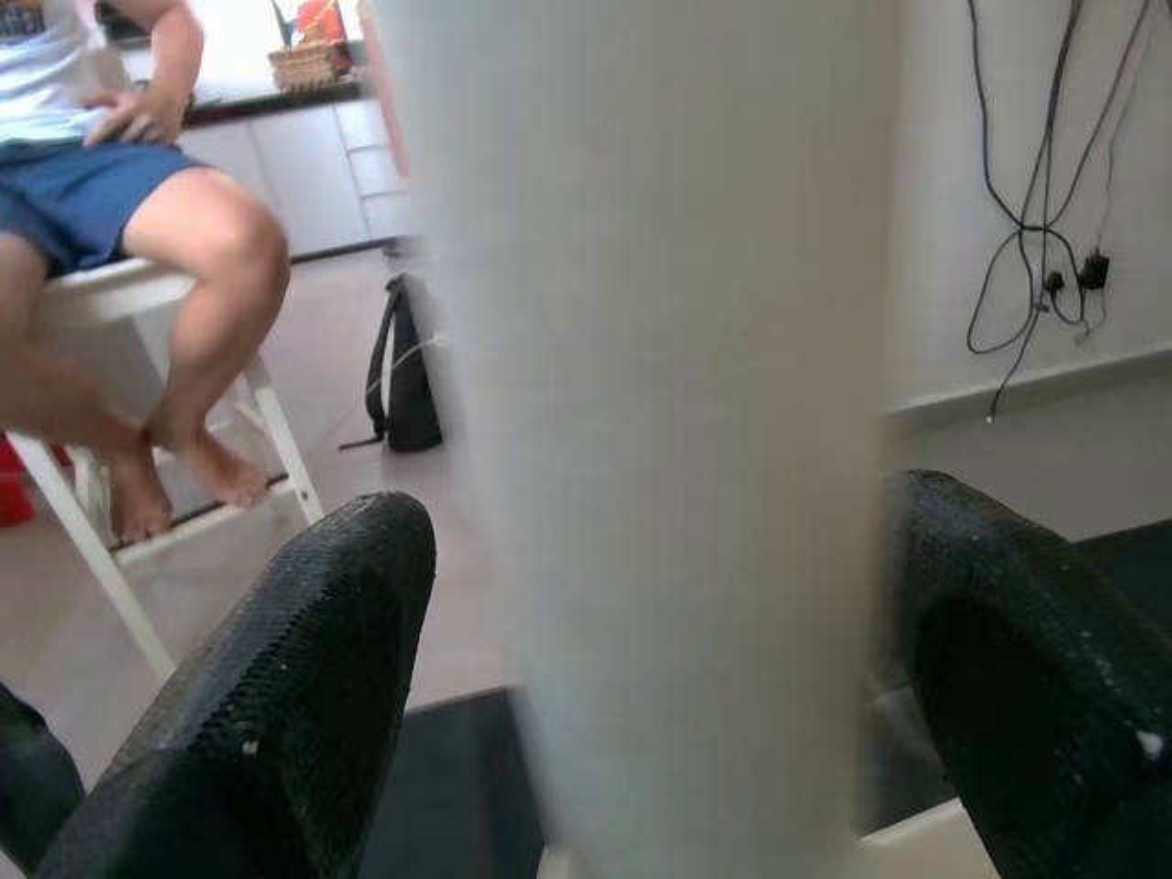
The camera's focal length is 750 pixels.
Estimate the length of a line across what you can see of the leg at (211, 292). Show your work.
Actual size ≈ 51.2 cm
Opposite edges: (194, 168), (240, 504)
Size in pixels = √((240 - 194)² + (504 - 168)²) = 339 px
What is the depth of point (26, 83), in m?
0.969
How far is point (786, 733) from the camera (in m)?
0.081
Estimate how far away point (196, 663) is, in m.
0.063
